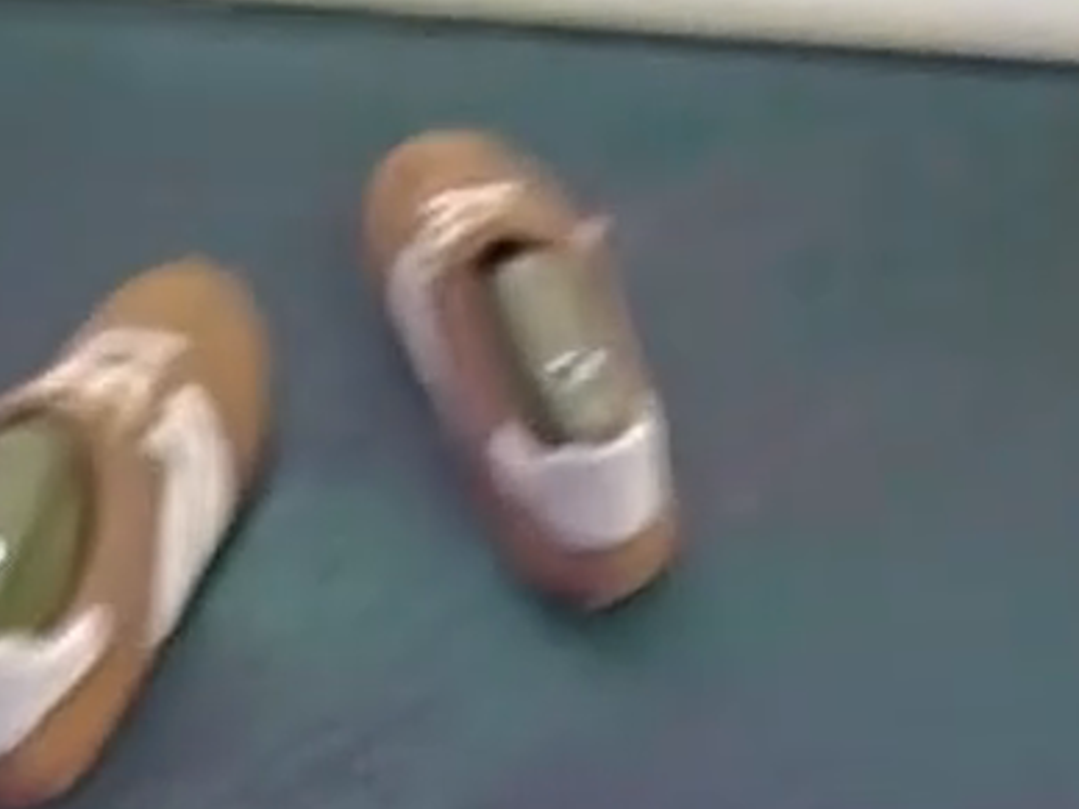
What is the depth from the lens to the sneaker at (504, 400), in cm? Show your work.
Opposite edges: (447, 132), (609, 609)
Physical span across the line of sight ≈ 21.8 cm
Apparent span = √((609 − 447)² + (609 − 132)²) = 504 px
Focal length ≈ 2150 px
Depth = focal length × physical span / apparent span = 2150 × 21.8 / 504 = 93.0 cm
